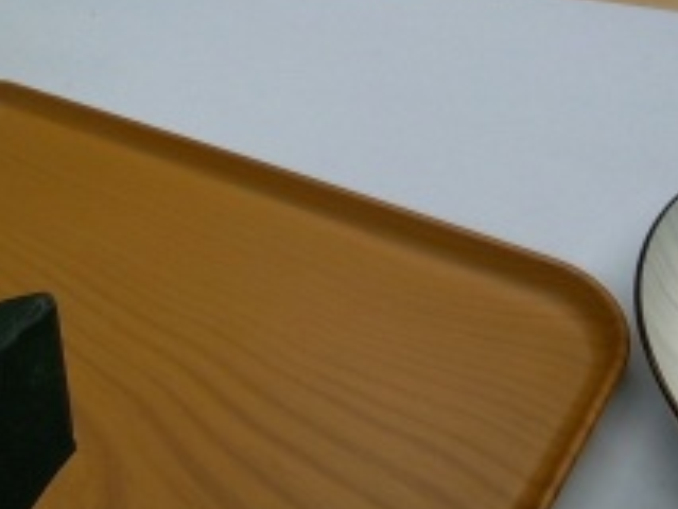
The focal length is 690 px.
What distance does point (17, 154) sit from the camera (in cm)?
34.6

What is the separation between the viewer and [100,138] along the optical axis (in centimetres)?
34.8

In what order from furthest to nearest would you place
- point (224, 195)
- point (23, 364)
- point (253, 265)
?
point (224, 195), point (253, 265), point (23, 364)

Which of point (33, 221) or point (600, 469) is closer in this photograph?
point (600, 469)

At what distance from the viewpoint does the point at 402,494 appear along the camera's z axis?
0.185m

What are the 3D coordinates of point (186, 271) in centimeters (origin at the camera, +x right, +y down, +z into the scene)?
(-5.8, 0.7, 26.5)

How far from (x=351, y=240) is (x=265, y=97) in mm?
132

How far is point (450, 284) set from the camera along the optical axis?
243 mm

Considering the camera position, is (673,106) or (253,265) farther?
(673,106)

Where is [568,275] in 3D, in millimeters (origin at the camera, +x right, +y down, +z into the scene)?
(75, 7, 226)

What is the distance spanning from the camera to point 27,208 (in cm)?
31.1

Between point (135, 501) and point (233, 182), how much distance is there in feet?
0.491

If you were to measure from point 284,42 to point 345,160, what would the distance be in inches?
5.15

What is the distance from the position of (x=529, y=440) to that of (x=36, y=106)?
1.023ft

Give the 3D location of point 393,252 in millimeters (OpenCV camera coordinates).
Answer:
(20, 0, 259)

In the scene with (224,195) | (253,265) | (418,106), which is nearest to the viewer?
(253,265)

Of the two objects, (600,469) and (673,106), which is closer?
(600,469)

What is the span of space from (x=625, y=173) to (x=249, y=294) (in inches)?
6.31

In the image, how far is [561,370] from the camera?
0.209 m

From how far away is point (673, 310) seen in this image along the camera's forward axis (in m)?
0.202

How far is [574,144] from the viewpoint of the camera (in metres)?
0.303

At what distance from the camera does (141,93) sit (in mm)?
386
